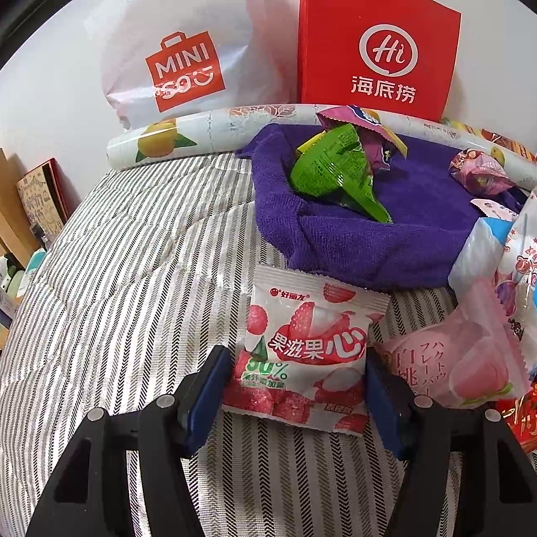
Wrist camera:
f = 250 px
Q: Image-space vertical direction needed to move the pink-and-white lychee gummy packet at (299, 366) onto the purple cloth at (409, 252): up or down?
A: up
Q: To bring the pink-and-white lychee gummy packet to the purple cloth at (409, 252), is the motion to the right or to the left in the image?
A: right
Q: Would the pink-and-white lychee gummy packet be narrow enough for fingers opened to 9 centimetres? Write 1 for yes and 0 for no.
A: 1
